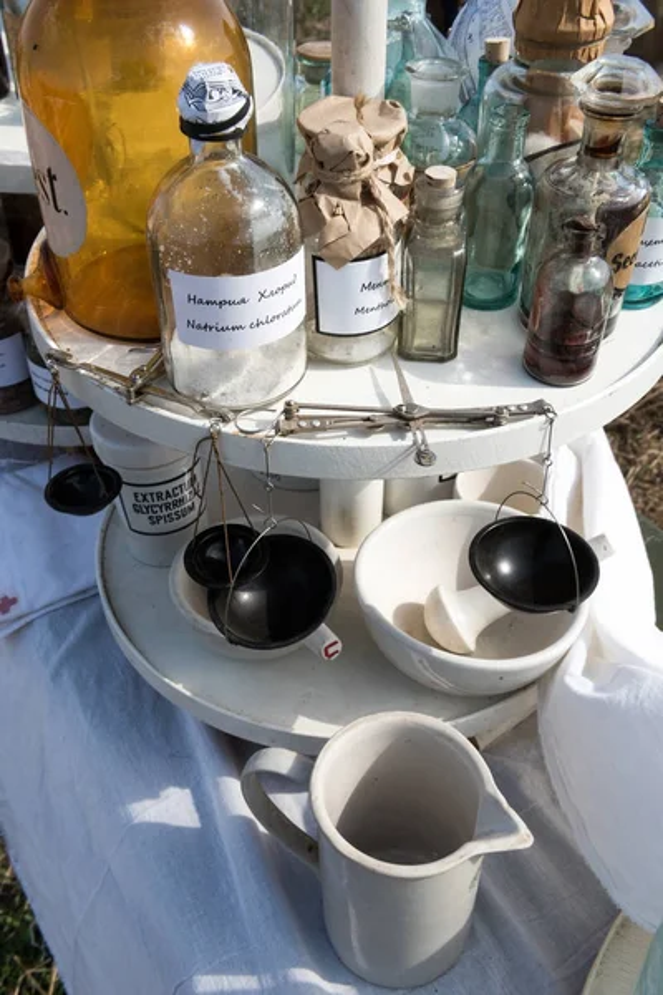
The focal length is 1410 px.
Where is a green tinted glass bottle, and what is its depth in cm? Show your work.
Location: (498, 213)
Edge pixels: (488, 309), (509, 105)
Size in pixels = sqrt((509 - 488)^2 + (309 - 105)^2) = 205 px
True size: about 12.9 cm
Depth = focal length * true size / size in pixels = 1410 * 12.9 / 205 = 88.7 cm
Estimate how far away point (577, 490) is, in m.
1.036
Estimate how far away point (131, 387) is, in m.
0.805
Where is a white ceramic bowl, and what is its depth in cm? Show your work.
Location: (445, 561)
Edge pixels: (372, 533), (536, 679)
Size in pixels = sqrt((536 - 372)^2 + (679 - 533)^2) = 220 px
True size: about 14.3 cm
Depth = focal length * true size / size in pixels = 1410 * 14.3 / 220 = 91.7 cm
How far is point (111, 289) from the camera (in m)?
0.866
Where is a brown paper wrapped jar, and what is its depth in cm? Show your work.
Location: (353, 223)
Edge pixels: (350, 362), (353, 100)
Size in pixels = sqrt((353 - 350)^2 + (362 - 100)^2) = 262 px
True size: about 14.6 cm
Depth = focal length * true size / size in pixels = 1410 * 14.6 / 262 = 78.6 cm
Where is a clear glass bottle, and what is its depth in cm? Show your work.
Location: (227, 256)
Edge pixels: (208, 63), (241, 405)
Size in pixels = sqrt((241 - 208)^2 + (405 - 63)^2) = 344 px
True size: about 18.6 cm
Depth = focal length * true size / size in pixels = 1410 * 18.6 / 344 = 76.2 cm
